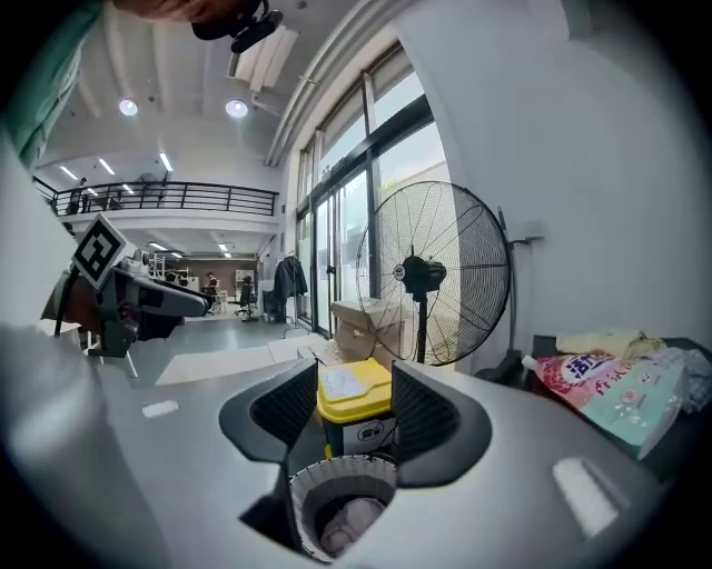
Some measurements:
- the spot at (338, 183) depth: 2.33 m
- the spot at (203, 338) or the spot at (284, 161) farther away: the spot at (284, 161)
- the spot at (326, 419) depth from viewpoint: 0.54 m
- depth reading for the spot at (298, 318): 3.73 m
